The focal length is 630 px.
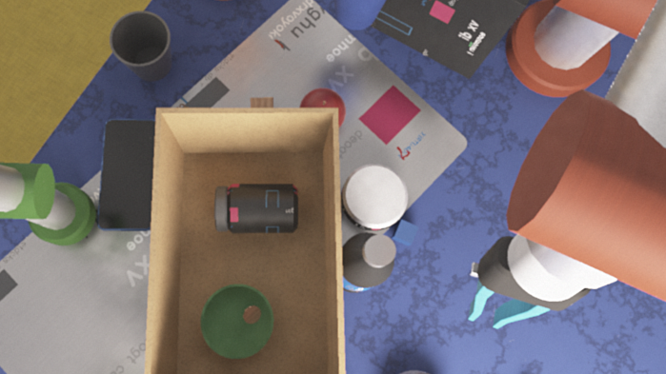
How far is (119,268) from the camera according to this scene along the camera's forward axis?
808 mm

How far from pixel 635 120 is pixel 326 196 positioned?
0.451m

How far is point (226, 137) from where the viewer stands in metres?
0.779

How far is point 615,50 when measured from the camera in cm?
93.0

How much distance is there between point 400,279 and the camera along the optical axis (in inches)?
32.91

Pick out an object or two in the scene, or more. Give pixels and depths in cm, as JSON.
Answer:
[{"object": "cup", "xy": [143, 45], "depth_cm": 86.2}, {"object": "bowl", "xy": [232, 324], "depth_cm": 79.9}, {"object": "cube", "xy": [405, 232], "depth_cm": 82.5}]

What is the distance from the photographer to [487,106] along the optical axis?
35.29 inches

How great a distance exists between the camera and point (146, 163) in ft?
2.728

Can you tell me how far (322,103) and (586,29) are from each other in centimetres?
33.2

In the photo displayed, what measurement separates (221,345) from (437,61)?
19.19 inches

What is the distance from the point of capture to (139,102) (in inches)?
33.74

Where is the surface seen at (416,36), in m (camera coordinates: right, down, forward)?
(0.115, -0.207, 0.868)

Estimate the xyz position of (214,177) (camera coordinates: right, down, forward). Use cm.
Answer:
(-15.9, -1.3, 84.0)

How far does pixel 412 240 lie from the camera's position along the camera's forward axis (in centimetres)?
82.3

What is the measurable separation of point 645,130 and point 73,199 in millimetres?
652
